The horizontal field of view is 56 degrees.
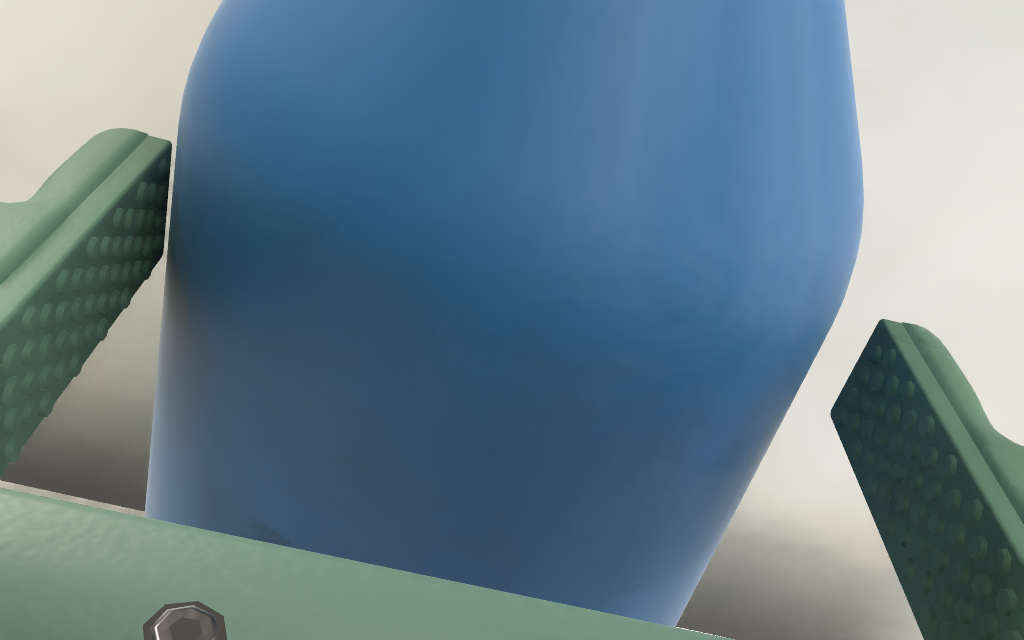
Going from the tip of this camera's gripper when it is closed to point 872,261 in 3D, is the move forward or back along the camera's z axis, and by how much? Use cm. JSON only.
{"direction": "forward", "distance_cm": 10.2}

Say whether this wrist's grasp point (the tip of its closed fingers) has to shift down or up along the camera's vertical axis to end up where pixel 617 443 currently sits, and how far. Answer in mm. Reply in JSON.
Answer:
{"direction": "down", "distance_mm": 20}

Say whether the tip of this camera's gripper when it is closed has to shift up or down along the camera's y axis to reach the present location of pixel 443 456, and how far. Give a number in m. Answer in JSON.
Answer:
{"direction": "down", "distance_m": 0.021}

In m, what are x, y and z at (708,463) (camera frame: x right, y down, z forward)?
(0.025, 0.018, 0.124)

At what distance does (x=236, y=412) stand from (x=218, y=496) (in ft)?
0.051

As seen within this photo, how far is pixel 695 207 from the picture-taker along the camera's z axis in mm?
104

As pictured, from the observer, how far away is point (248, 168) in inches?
4.32

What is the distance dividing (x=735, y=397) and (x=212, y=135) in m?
0.070

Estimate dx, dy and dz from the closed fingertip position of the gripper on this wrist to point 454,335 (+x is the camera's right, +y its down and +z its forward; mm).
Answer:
(-8, 7, -48)

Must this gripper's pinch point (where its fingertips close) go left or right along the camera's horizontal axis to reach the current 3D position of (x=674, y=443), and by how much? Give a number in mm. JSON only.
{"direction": "right", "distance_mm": 18}

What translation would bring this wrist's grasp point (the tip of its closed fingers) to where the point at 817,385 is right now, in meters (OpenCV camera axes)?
(0.085, 0.024, 0.123)

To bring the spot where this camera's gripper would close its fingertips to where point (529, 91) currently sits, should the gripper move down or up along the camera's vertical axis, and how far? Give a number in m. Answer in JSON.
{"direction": "up", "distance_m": 0.018}

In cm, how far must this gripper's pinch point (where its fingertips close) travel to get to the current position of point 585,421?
4.6

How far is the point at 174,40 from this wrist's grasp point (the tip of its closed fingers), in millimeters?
129

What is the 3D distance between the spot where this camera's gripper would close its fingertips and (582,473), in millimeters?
45

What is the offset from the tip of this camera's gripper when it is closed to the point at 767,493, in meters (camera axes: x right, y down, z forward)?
(0.076, 0.058, 0.144)

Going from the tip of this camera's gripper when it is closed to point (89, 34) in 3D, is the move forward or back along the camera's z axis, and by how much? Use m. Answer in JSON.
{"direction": "forward", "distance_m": 0.078}

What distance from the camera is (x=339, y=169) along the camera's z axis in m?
0.103

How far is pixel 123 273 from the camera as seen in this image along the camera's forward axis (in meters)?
0.132

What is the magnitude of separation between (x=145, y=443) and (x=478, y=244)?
0.228m
